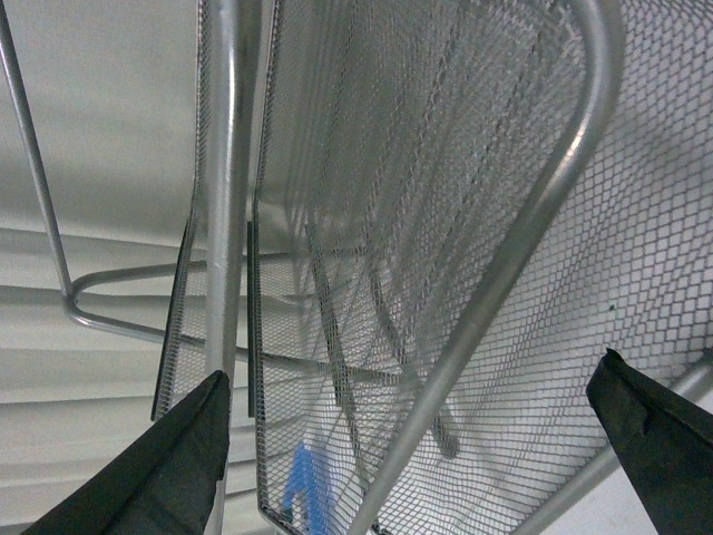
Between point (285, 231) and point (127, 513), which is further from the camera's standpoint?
point (285, 231)

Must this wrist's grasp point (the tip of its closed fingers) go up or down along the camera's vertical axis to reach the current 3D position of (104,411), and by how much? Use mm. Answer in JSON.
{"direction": "down", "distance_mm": 157}

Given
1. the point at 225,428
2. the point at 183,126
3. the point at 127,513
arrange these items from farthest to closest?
the point at 183,126 > the point at 225,428 > the point at 127,513

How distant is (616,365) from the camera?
94mm

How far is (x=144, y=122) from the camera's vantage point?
0.382m

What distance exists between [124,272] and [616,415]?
0.351 meters

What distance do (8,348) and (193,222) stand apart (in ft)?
0.859

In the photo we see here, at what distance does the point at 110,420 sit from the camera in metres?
0.580

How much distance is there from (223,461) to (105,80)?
36.8cm

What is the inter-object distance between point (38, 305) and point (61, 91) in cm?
21.7

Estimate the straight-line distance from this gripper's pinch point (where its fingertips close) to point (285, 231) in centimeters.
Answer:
34.4

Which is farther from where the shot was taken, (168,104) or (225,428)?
(168,104)

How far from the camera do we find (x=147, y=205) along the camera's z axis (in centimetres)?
42.4

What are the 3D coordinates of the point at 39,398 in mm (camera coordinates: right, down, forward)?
(-376, 149, 521)

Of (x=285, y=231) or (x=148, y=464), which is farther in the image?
(x=285, y=231)

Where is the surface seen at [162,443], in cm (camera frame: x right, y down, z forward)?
(-3.4, 2.9, 7.6)

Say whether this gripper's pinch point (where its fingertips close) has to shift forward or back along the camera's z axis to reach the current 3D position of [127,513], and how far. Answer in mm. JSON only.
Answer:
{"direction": "back", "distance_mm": 37}

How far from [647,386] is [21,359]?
59.0 centimetres

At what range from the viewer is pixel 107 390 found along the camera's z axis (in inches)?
21.49

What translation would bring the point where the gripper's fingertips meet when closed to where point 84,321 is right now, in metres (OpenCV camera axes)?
(-0.195, 0.011, 0.202)

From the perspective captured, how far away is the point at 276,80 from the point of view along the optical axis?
0.368 metres

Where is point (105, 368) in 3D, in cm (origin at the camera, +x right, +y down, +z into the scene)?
(-30.3, 11.5, 53.0)

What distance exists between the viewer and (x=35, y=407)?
0.528 m

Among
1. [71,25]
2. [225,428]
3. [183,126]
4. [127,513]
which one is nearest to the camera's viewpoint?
[127,513]

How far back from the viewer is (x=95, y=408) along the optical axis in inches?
22.08

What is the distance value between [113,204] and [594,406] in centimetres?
42.9

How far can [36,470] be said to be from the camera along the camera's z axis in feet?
1.904
